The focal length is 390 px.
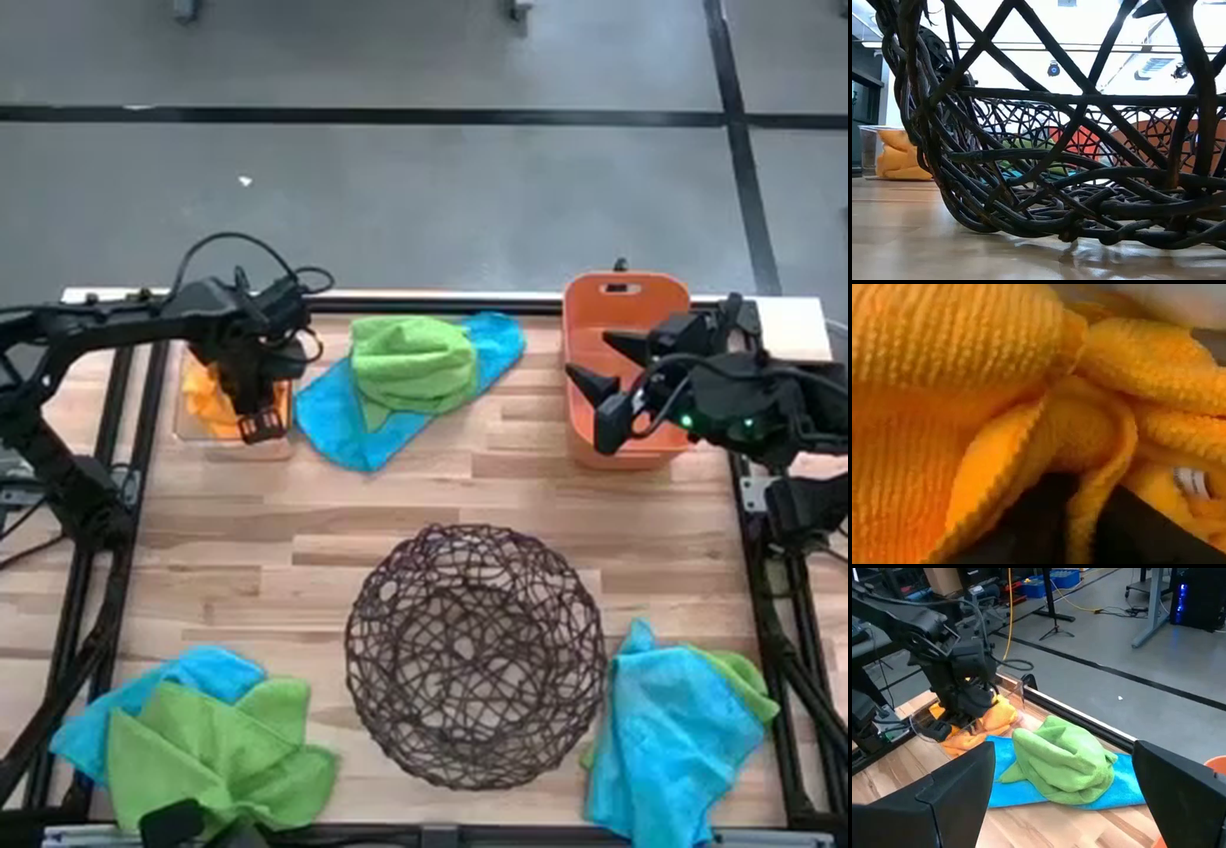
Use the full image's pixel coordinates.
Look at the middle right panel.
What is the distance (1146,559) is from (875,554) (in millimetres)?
54

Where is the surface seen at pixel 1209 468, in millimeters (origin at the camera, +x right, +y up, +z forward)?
(42, -11, 95)

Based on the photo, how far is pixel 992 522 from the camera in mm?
73

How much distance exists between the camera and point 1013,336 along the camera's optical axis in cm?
7.2

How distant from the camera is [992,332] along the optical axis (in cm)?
7.0

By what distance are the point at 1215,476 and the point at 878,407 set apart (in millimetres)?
79

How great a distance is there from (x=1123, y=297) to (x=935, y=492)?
6.5 centimetres

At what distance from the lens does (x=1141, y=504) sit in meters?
0.081

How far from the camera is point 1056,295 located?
0.285 feet

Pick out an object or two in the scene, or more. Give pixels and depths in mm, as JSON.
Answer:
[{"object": "orange towel", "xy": [1074, 463], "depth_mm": 89}]

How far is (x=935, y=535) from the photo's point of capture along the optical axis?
0.081 metres

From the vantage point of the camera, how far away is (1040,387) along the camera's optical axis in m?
0.081

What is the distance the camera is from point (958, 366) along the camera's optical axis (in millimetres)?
69

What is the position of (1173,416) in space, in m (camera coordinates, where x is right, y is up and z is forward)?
(0.032, 0.002, 0.092)

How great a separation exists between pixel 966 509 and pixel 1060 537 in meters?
0.020

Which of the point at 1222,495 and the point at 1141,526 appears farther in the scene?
the point at 1222,495

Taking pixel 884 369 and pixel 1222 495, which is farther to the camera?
pixel 1222 495
